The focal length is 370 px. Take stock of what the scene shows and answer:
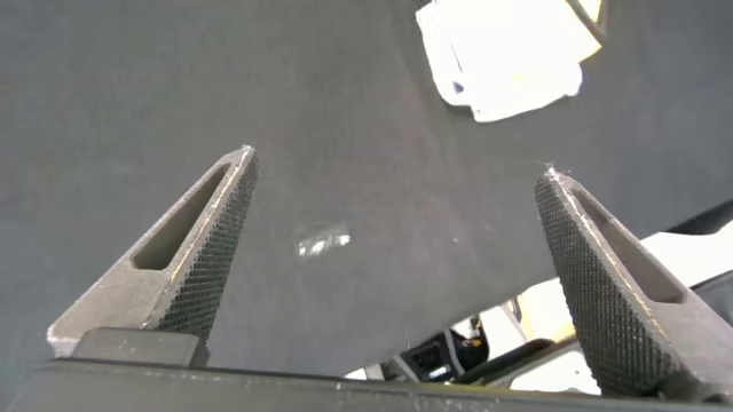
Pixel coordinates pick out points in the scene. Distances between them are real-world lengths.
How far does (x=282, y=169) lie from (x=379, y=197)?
112mm

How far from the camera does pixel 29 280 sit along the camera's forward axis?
0.34 metres

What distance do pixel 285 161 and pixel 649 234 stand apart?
1.595ft

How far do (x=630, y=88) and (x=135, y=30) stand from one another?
62.4 centimetres

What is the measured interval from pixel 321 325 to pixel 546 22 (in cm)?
46.5

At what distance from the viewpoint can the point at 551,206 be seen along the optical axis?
0.11 meters

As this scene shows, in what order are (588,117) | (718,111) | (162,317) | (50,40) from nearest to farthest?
(162,317) → (50,40) → (588,117) → (718,111)

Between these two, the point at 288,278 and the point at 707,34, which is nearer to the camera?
the point at 288,278

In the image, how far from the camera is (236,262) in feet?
1.25

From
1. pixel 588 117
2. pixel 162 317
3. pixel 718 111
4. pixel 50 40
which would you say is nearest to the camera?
pixel 162 317

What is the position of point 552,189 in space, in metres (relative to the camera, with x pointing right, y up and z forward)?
(0.059, 0.005, 0.113)

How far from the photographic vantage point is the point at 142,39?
0.38 m

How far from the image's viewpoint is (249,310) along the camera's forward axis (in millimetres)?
380

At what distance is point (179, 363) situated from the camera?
0.06 metres

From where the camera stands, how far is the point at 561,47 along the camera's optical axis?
474 mm

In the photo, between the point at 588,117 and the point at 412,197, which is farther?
the point at 588,117

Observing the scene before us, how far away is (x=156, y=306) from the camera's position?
0.234 ft

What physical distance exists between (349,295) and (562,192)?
32.0cm

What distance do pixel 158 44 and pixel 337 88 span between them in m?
0.19

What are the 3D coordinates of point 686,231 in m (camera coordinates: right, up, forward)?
(0.452, -0.038, 0.506)

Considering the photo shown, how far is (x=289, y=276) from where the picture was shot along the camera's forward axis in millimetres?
392

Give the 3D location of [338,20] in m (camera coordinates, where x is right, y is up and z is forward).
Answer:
(-0.024, 0.214, 0.427)
